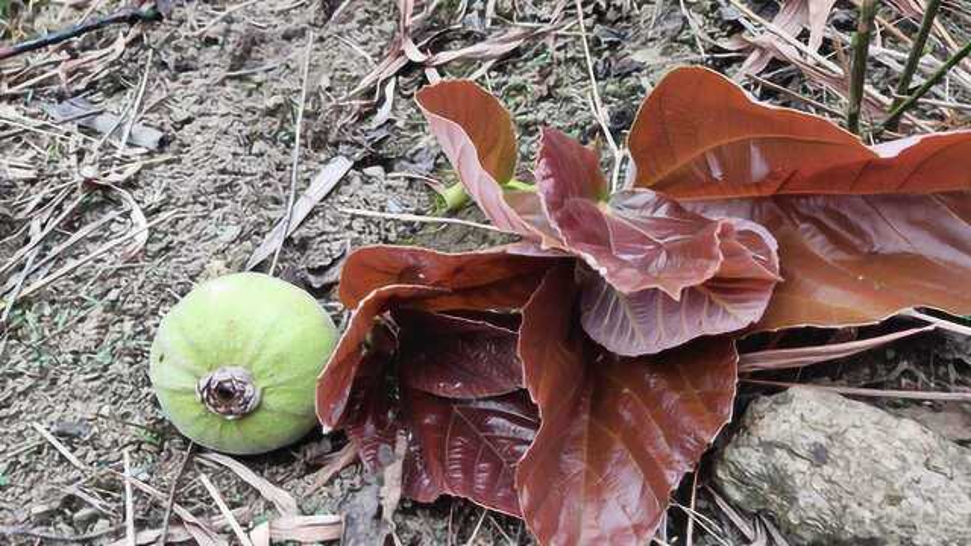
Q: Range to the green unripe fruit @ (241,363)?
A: about 14.7 in
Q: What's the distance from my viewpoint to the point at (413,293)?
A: about 14.3 in
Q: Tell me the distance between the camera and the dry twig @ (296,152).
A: about 18.4 in
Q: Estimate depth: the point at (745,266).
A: about 13.7 in
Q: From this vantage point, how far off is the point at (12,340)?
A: about 17.2 in
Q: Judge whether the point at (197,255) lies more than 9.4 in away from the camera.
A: yes
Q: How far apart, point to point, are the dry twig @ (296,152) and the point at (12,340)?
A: about 4.2 in
